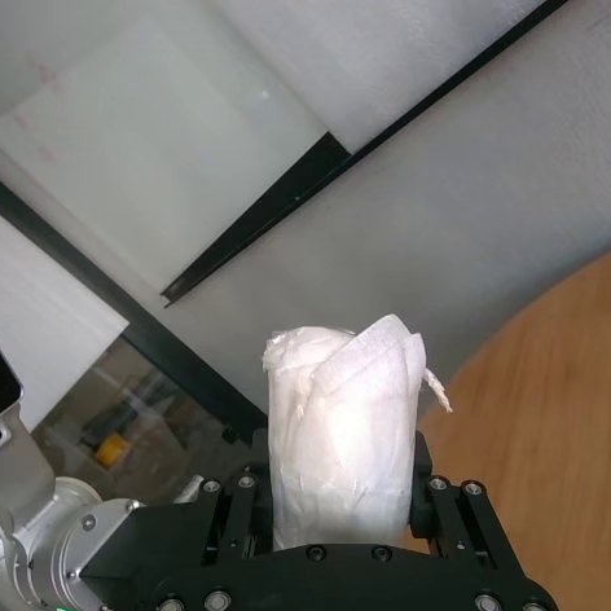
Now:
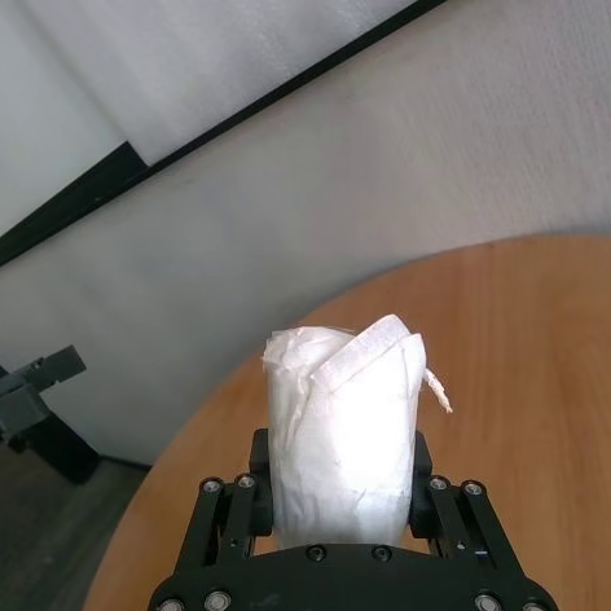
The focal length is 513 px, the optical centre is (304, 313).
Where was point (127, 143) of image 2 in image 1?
[328, 133]
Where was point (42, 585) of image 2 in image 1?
hidden
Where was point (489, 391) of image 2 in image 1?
out of view
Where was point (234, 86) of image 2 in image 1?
[450, 44]
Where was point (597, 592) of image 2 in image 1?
out of view
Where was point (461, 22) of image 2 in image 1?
out of view
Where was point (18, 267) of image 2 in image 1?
[223, 274]
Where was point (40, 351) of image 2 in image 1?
[244, 351]
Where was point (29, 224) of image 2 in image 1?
[232, 233]
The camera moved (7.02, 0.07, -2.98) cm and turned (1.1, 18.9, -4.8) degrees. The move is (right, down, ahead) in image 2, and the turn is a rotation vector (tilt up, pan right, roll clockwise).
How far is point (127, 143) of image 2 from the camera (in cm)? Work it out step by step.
Match in image 1: (328, 133)
Lens distortion: small
Corrected for the turn = (328, 133) rotated by (-1.1, -18.9, 4.8) degrees = (171, 133)
Disparity in x = 171 - 127 = 44 px
Pixels from centre = 171 - 304 = -133 px
Depth = (focal length × move right - pixels from centre × move ahead) / disparity = (513 × 7.02 - (-133) × (-2.98)) / 44 = (3601.26 - 396.34) / 44 = 3204.92 / 44 = 72.8 cm
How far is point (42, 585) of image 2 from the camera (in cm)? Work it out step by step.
Match in image 1: hidden, so can't triangulate
Depth by eye ≈ 201.1 cm
